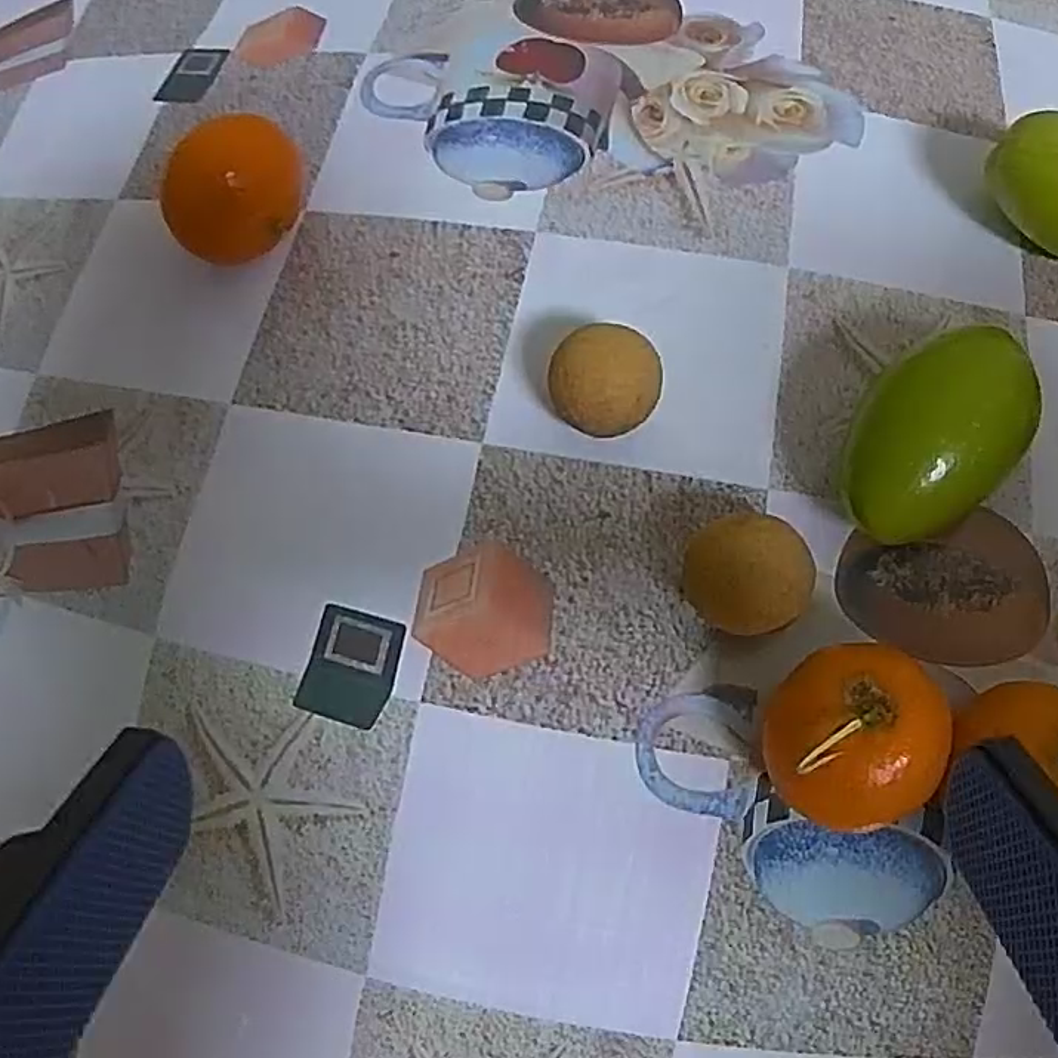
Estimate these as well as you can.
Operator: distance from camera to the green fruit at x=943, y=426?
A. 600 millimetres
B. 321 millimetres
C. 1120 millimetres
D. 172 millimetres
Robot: D
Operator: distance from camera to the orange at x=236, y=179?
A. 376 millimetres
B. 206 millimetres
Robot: B
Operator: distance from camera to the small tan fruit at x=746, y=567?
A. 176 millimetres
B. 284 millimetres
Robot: A
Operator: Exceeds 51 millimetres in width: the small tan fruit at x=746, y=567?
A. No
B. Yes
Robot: A
